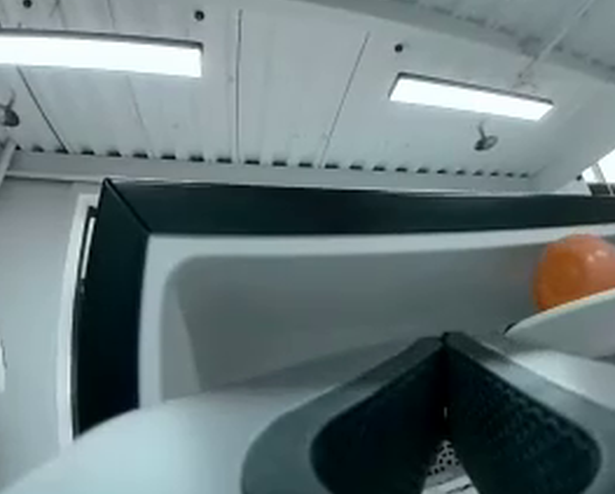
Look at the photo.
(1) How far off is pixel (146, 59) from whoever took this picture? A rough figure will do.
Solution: 162 centimetres
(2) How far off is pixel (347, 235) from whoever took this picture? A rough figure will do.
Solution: 14 centimetres
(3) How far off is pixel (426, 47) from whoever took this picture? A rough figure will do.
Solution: 190 centimetres
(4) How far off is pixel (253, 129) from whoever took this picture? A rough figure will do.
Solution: 281 centimetres
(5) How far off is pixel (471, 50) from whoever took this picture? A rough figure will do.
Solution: 170 centimetres
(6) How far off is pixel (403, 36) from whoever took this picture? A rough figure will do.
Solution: 165 centimetres
